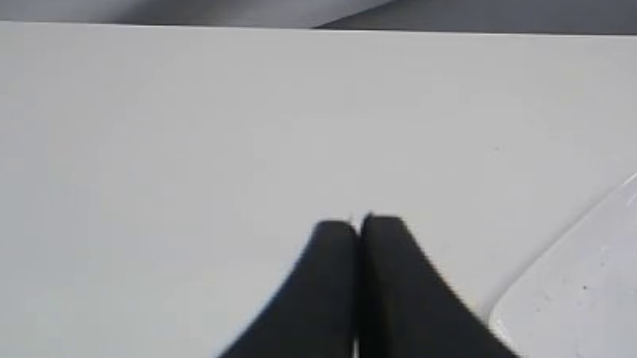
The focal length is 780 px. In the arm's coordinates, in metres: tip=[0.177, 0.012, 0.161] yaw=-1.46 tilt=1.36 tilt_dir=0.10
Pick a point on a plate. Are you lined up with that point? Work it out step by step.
Plate: pixel (596, 294)
Where the gripper would land, going straight down: below the picture
Offset right in the picture ≈ 0.130 m
Offset up in the picture ≈ 0.200 m
Picture right, in the arm's axes = (cos(yaw), sin(yaw)) = (cos(-1.46), sin(-1.46)) = (0.111, -0.994)
Picture up, in the arm's axes = (-sin(yaw), cos(yaw)) = (0.994, 0.111)
Move = offset right × picture right + offset up × picture up = 0.130 × (0.111, -0.994) + 0.200 × (0.994, 0.111) = (0.213, -0.107) m
Target = tip + move = (0.177, 0.012) + (0.213, -0.107) = (0.390, -0.095) m
Distance to move = √(0.213² + (-0.107)²) = 0.238 m
Lined up (within 0.02 m)? 0.238 ≥ 0.02, so no
